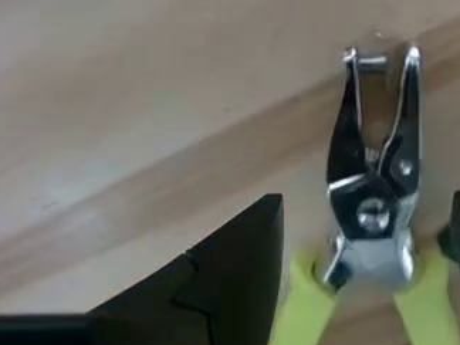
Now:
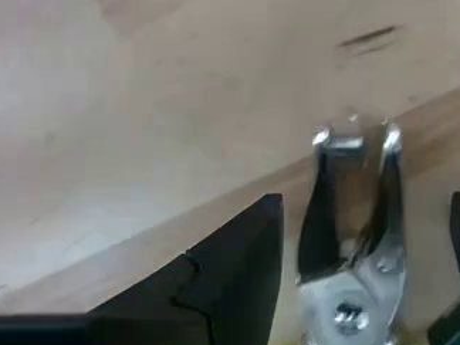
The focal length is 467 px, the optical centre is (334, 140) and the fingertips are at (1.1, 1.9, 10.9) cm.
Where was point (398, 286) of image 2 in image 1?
[415, 189]
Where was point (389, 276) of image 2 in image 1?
[408, 179]
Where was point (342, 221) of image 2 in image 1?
[367, 132]
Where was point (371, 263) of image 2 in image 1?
[392, 167]
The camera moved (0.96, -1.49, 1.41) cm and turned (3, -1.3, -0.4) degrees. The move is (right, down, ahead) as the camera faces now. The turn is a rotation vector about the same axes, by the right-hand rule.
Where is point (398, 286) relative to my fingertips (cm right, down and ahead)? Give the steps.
In image 1: (415, 189)
Lens distortion: small
With the camera's turn undone = (415, 189) rotated by (-3, 1.3, 0.4) degrees = (426, 215)
Disparity in y = 215 - 286 = -71 px
Pixels from centre = 215 - 140 = 75 px
Depth = (focal length * move down - pixels from centre * move ahead) / disparity = (467 * (-1.49) - 75 * 1.41) / (-71) = (-695.83 - 105.75) / (-71) = -801.58 / (-71) = 11.3 cm
Right of the camera = (x - centre x) * depth / focal length = (398 - 334) * 11.3 / 467 = 1.5 cm
Down from the camera = (y - centre y) * depth / focal length = (286 - 140) * 11.3 / 467 = 3.5 cm
Offset = (right, down, depth) - fingertips = (1.5, 3.5, 11.3) - (1.1, 1.9, 10.9) = (0.4, 1.6, 0.4) cm
Would the fingertips close on that exact spot? maybe
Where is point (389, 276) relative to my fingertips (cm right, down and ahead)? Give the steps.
In image 1: (408, 179)
Lens distortion: small
With the camera's turn undone = (408, 179) rotated by (-3, 1.3, 0.4) degrees = (419, 205)
Disparity in y = 205 - 276 = -71 px
Pixels from centre = 205 - 140 = 65 px
Depth = (focal length * move down - pixels from centre * move ahead) / disparity = (467 * (-1.49) - 65 * 1.41) / (-71) = (-695.83 - 91.65) / (-71) = -787.48 / (-71) = 11.1 cm
Right of the camera = (x - centre x) * depth / focal length = (389 - 334) * 11.1 / 467 = 1.3 cm
Down from the camera = (y - centre y) * depth / focal length = (276 - 140) * 11.1 / 467 = 3.2 cm
Offset = (right, down, depth) - fingertips = (1.3, 3.2, 11.1) - (1.1, 1.9, 10.9) = (0.2, 1.3, 0.2) cm
Would the fingertips close on that exact spot? maybe
